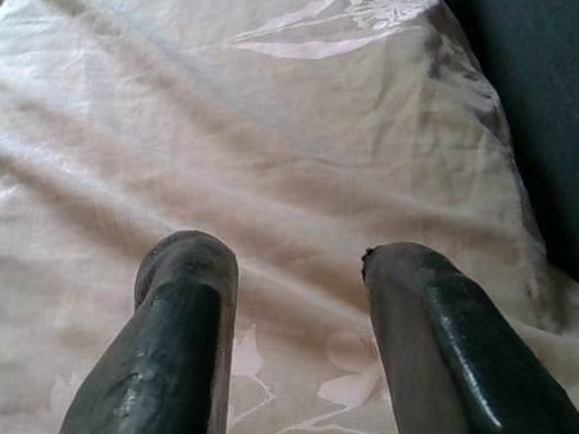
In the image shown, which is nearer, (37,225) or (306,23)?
(37,225)

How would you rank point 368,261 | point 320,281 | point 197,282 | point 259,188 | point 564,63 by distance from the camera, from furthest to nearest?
1. point 564,63
2. point 259,188
3. point 320,281
4. point 368,261
5. point 197,282

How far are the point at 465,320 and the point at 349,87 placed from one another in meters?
0.231

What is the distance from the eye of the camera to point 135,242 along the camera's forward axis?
0.234 meters

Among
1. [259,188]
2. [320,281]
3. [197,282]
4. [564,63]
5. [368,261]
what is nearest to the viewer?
[197,282]

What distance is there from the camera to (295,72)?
11.67 inches

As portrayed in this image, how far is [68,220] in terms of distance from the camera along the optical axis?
0.248 meters

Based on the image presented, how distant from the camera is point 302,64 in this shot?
0.984ft

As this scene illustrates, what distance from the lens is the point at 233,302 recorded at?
0.088 metres

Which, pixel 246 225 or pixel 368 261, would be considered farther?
pixel 246 225

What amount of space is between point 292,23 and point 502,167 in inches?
6.42

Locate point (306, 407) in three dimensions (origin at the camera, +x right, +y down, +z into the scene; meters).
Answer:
(0.006, 0.067, 0.178)

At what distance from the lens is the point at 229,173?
0.253 m

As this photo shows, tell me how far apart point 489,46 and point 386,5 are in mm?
106

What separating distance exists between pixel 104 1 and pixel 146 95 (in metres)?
0.119

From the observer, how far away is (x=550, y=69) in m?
0.300

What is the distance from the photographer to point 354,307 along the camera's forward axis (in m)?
0.200

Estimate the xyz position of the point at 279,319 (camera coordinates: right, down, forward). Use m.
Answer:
(-0.004, 0.041, 0.202)

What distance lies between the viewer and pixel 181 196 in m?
0.248

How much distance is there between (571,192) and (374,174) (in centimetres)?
12.0

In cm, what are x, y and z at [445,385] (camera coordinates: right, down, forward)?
(2.0, 2.2, 6.4)

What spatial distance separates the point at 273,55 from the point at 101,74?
4.22 inches
